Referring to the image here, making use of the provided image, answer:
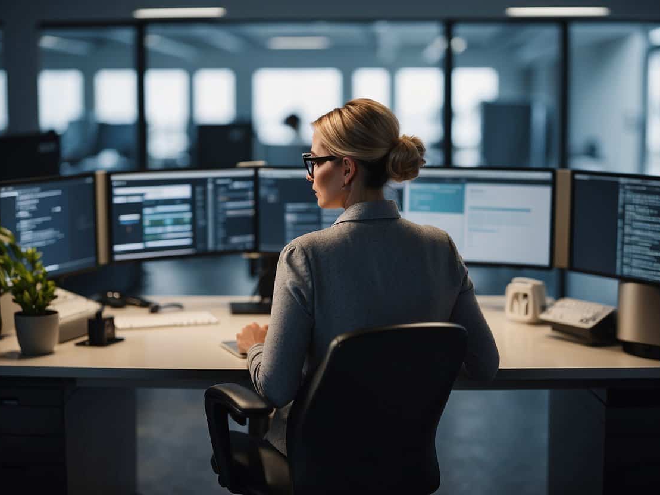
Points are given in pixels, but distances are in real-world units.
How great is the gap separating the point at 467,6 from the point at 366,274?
170 inches

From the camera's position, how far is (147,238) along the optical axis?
2966mm

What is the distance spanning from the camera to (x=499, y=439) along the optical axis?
3.78 metres

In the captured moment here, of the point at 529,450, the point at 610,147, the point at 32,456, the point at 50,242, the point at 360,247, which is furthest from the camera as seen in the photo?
the point at 610,147

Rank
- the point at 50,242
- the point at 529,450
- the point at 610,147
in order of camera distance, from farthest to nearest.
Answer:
the point at 610,147 → the point at 529,450 → the point at 50,242

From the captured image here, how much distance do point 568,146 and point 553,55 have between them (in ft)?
2.21

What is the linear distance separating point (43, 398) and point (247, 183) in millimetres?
1164

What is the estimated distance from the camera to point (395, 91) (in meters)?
5.79

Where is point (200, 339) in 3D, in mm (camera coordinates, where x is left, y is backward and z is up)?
(426, -2552, -302)

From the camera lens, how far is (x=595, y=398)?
95.7 inches

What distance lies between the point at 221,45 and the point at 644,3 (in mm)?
3052

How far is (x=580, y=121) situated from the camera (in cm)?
575

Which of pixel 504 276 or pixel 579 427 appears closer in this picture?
pixel 579 427

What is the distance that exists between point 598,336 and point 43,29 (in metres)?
4.82

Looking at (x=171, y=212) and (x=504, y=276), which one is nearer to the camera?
(x=171, y=212)

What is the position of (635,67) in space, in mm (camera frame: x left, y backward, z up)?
(-2221, -5672, 1310)

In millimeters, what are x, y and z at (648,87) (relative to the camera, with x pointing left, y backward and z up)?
(-2331, -5696, 1168)

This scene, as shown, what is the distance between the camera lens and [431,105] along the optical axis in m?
5.76

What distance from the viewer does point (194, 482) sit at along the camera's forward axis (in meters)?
3.25

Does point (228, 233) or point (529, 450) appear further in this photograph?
point (529, 450)

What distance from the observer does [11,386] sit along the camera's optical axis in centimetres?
226

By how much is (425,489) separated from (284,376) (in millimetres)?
443

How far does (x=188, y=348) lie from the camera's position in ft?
7.96
